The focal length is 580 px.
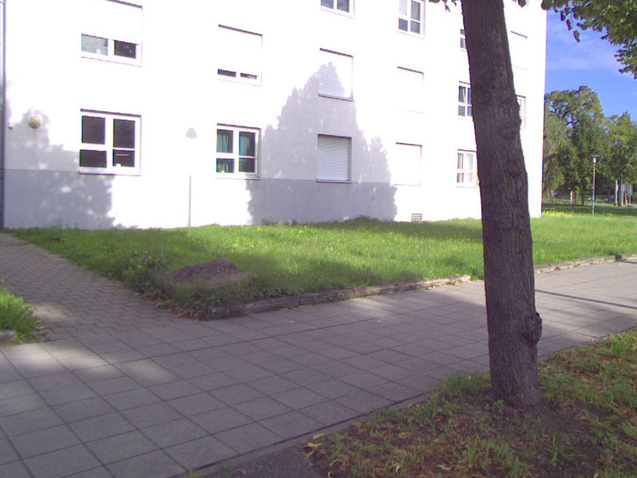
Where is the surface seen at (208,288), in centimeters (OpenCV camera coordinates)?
(-121, 52, 638)

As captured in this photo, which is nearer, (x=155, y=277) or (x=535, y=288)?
(x=155, y=277)

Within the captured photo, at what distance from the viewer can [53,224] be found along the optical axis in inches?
530

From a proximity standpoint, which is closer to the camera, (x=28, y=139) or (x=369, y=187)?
(x=28, y=139)

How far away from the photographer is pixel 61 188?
1350 centimetres

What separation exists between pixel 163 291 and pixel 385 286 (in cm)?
284

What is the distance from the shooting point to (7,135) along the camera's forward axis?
498 inches

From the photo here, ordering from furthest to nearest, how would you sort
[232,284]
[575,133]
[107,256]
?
[575,133]
[107,256]
[232,284]

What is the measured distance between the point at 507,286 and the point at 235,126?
34.0 feet

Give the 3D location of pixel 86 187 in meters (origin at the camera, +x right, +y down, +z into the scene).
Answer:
(-5.61, -1.21, 13.87)

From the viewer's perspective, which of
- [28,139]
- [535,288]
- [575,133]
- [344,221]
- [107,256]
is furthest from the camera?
[575,133]

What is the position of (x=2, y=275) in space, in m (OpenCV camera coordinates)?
(-4.22, 0.46, 7.74)

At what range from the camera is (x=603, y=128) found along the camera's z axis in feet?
192

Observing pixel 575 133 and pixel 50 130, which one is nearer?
pixel 50 130

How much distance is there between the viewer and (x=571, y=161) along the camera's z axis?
58.6 m

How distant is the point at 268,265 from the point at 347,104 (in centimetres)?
1196

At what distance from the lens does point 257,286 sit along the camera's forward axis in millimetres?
6571

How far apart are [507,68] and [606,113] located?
72.5m

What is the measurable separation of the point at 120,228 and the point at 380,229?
6.69 meters

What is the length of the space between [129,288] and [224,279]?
63.4 inches

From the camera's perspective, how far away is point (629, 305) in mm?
7467

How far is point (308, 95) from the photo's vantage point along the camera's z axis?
18066mm

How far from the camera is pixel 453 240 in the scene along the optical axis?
13592 millimetres
